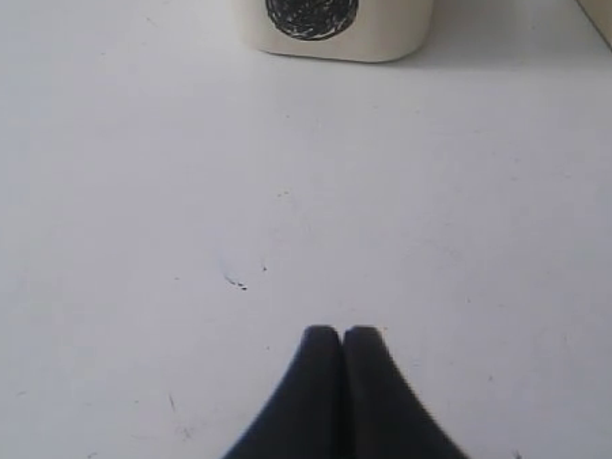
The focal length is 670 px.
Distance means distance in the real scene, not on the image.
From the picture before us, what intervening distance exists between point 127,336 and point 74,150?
6.38 inches

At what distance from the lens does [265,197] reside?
383mm

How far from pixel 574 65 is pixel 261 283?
31.8 cm

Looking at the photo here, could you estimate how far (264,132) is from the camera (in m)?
0.433

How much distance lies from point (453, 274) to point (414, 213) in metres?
0.050

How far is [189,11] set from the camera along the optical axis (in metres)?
0.571

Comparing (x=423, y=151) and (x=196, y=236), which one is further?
(x=423, y=151)

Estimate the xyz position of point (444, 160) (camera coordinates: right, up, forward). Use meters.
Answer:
(0.086, 0.043, 0.410)

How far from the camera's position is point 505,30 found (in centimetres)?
54.4

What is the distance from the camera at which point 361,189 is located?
38.8 centimetres

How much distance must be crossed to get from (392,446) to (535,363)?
23.5 centimetres

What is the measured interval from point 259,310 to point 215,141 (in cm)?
14.7

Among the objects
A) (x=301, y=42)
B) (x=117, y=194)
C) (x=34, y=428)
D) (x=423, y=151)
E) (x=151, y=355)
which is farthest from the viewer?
(x=301, y=42)

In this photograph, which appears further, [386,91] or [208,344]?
[386,91]

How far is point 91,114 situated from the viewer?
450 mm

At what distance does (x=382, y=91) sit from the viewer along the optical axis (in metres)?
0.473

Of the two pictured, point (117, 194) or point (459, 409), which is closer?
point (459, 409)

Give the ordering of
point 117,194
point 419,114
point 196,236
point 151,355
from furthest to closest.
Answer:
point 419,114, point 117,194, point 196,236, point 151,355

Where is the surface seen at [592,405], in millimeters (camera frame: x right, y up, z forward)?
(118, -72, 277)

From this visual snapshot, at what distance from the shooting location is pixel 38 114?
0.450m

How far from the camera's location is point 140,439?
268 mm

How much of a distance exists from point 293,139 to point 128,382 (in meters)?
0.197

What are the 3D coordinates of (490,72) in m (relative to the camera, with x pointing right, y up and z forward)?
(0.138, 0.118, 0.492)
